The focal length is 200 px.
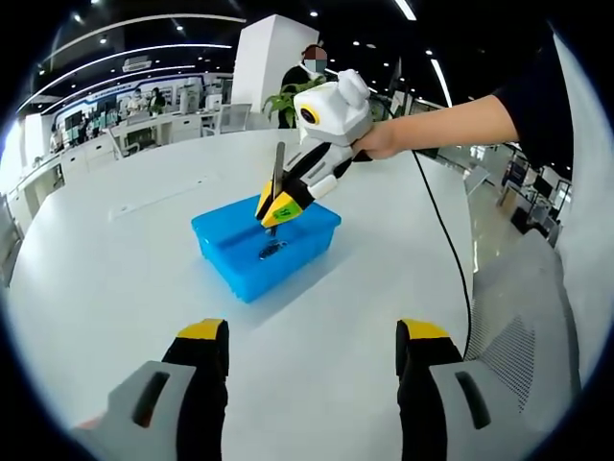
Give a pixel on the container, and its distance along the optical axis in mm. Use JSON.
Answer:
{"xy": [231, 252], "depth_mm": 259}

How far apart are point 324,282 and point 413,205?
0.385 meters

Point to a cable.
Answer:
[440,221]

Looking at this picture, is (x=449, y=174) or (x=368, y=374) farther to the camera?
(x=449, y=174)

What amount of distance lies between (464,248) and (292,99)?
688 millimetres

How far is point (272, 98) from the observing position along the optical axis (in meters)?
0.617

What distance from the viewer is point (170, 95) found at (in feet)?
11.456

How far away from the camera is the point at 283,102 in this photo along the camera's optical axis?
23.14 inches

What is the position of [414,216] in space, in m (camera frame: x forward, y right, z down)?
(0.444, 0.250, -0.036)

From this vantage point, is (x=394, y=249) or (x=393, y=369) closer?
(x=393, y=369)

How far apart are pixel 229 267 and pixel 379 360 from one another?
0.571ft

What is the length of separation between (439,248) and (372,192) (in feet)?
0.776

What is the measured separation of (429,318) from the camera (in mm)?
213

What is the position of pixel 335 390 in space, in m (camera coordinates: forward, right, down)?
(0.139, 0.021, 0.141)

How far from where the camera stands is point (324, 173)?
211mm

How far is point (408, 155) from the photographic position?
126.3 centimetres

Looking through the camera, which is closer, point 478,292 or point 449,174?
point 478,292

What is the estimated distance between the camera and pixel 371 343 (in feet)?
0.601

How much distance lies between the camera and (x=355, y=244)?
1.052 feet
